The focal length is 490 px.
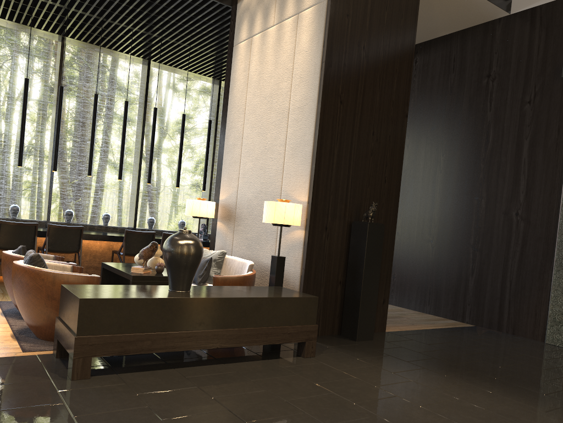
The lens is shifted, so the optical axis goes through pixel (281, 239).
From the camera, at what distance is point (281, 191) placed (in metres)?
5.30

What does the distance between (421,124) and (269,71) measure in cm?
302

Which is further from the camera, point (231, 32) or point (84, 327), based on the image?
point (231, 32)

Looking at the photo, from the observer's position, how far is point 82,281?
3.83 m

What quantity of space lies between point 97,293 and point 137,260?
1750 mm

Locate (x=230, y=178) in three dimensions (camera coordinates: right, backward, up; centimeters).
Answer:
(-66, -626, 79)

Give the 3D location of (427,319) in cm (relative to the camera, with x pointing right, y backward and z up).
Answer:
(204, -679, -110)

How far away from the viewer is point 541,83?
607 cm

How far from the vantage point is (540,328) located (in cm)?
590

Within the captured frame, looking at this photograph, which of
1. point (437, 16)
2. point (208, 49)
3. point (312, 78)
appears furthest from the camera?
point (208, 49)

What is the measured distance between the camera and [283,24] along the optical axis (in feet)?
17.9

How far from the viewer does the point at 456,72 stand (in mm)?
7108

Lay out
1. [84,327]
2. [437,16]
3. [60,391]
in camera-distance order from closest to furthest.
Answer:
[60,391] < [84,327] < [437,16]

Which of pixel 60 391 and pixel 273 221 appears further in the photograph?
pixel 273 221

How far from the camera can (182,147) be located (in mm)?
8360

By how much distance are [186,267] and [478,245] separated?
4540 millimetres

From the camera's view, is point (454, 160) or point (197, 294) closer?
point (197, 294)

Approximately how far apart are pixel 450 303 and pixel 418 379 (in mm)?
3441

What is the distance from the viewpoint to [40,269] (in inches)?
148

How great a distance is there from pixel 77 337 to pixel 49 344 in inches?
37.2

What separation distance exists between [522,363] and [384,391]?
6.57 feet

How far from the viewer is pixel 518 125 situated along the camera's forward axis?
629 centimetres

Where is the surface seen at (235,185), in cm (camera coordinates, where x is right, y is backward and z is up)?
(-58, -613, 69)
